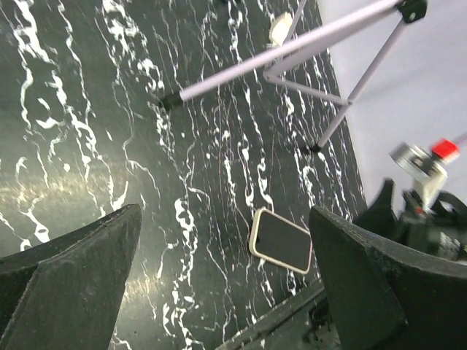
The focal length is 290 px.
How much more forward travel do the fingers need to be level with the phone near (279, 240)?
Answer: Approximately 5.8 inches.
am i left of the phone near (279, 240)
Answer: Yes.
